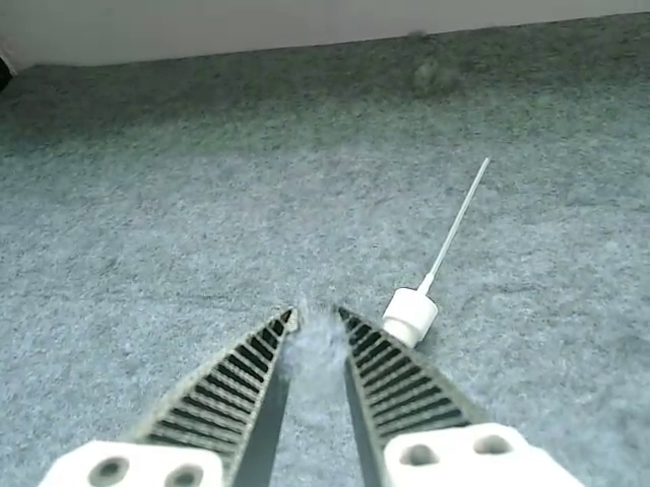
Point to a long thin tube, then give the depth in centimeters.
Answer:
[411, 316], 21.9 centimeters

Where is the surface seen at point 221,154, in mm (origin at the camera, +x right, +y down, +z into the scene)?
(-82, -71, 365)

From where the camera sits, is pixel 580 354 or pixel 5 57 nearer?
pixel 580 354

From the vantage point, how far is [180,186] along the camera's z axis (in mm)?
349

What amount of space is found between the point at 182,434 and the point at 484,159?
0.274 meters

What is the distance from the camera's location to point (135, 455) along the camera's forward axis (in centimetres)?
7.1

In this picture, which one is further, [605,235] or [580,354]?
[605,235]

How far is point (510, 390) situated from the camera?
0.208 metres

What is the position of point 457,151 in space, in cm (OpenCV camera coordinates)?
(9.1, -6.3, 31.6)

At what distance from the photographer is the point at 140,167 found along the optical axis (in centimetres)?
37.5

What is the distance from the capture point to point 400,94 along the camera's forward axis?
37.0 cm

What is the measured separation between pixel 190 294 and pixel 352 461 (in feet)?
0.451

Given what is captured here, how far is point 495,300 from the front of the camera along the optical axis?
0.781 ft

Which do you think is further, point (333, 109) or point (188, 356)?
point (333, 109)

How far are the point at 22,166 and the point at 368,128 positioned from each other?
30.6 cm

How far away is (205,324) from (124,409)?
0.059m

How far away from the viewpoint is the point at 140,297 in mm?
285

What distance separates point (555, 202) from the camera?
27.2 cm
